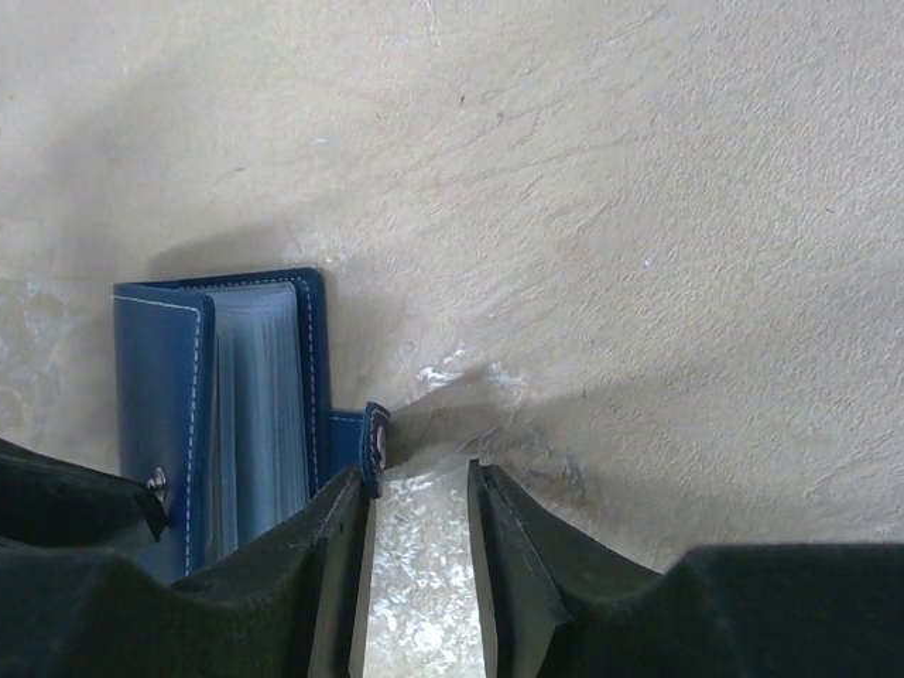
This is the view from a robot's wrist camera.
### How far does the card holder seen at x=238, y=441 sit from the gripper fingertips (centimetres)?
~5.4 cm

